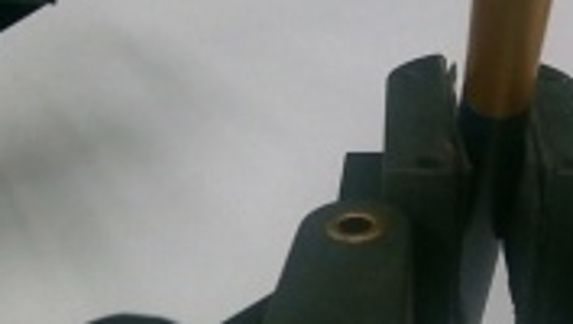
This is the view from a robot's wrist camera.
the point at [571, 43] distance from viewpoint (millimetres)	313
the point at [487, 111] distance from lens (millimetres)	86
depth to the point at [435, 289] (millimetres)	83
